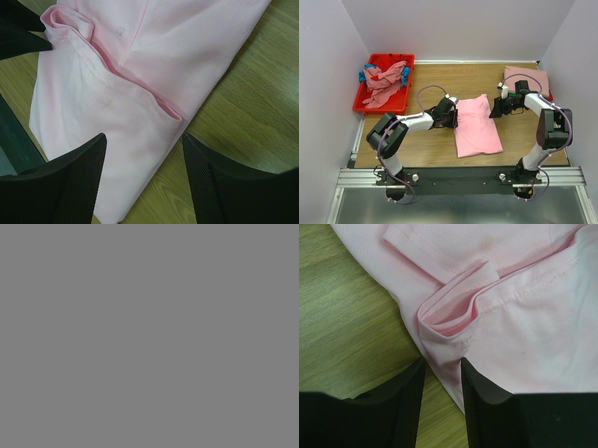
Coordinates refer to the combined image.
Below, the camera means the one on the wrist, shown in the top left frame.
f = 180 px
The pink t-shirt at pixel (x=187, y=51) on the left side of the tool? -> no
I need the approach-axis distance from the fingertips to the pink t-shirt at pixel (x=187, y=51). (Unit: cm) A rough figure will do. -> 6
